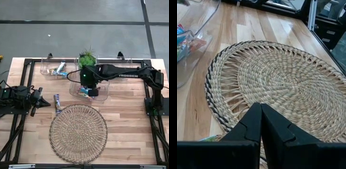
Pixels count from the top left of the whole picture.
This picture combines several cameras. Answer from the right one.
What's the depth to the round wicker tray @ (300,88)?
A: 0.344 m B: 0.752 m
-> A
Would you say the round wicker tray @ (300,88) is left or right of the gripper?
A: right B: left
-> A
